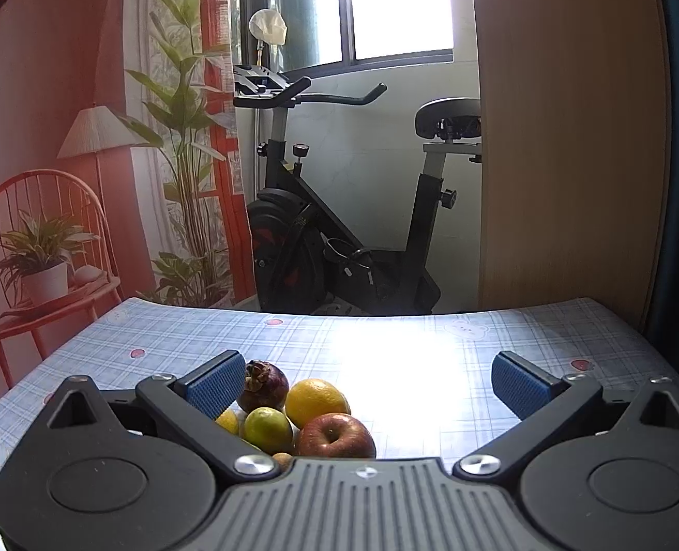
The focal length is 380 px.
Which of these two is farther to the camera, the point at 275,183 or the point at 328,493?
the point at 275,183

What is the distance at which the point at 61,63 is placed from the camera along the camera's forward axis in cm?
69.0

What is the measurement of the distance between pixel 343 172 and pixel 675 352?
130.7cm

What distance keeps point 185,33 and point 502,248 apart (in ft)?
3.587

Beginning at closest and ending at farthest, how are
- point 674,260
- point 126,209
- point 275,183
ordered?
point 674,260 < point 126,209 < point 275,183

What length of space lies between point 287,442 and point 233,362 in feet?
0.814

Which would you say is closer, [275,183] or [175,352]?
[175,352]

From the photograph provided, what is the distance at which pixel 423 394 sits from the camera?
0.406m

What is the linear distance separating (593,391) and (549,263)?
0.584 metres

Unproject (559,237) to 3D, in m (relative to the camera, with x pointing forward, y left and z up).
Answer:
(0.553, -0.355, 0.059)

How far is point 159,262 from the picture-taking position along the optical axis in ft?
3.540

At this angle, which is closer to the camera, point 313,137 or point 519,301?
point 519,301

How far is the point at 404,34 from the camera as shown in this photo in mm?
1317

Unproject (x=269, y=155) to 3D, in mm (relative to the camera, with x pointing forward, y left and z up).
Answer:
(1302, 252, 420)

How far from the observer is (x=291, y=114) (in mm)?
1509

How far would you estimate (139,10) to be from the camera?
81.3cm

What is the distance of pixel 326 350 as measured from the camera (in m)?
0.516

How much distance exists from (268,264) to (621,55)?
128.8 cm

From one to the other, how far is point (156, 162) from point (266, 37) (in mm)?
935

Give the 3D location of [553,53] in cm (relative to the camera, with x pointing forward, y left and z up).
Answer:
(45.2, -32.2, 33.9)

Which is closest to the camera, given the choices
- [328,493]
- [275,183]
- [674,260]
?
[328,493]

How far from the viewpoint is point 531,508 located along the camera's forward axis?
0.143ft

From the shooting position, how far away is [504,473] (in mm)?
55
